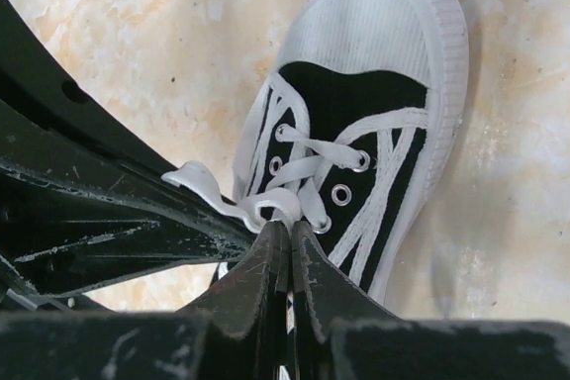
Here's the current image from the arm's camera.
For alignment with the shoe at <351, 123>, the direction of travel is right.
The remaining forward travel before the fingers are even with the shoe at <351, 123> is 5 centimetres.
